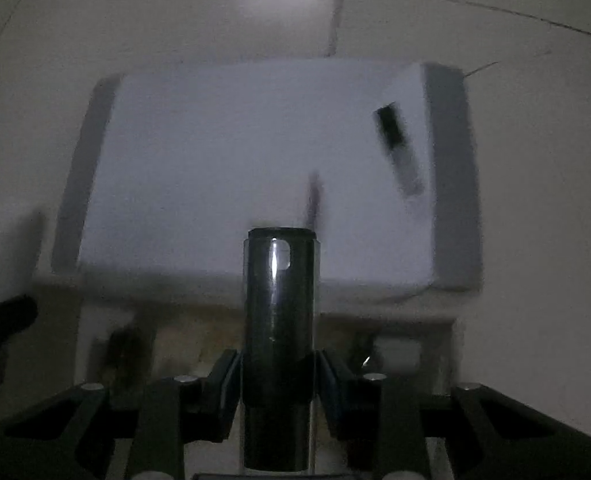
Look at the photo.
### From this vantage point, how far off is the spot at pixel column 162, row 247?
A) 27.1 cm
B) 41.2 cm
B

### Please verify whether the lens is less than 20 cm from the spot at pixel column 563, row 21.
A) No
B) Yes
A

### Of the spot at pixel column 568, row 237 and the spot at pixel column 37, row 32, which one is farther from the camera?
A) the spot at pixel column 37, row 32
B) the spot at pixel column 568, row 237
A

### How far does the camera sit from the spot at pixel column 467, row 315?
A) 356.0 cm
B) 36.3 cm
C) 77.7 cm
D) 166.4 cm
B

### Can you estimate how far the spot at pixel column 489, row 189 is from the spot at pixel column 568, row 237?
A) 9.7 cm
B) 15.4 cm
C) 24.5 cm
A

